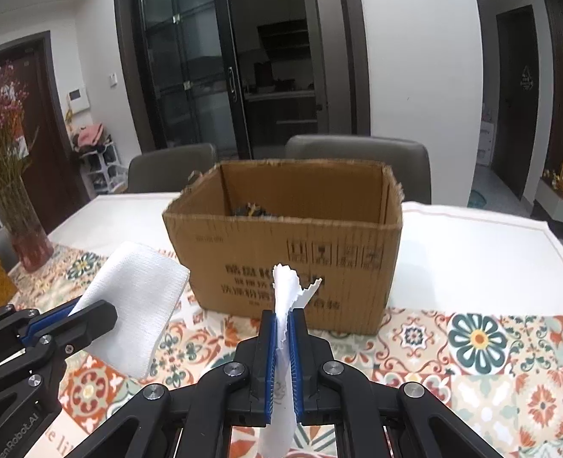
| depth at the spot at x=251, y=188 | 0.367 m |
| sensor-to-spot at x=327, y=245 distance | 0.210 m |
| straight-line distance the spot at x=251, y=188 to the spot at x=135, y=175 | 0.614 m |
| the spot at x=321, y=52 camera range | 1.237 m |
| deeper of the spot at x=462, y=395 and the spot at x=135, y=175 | The spot at x=135, y=175 |
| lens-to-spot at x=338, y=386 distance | 0.067 m |
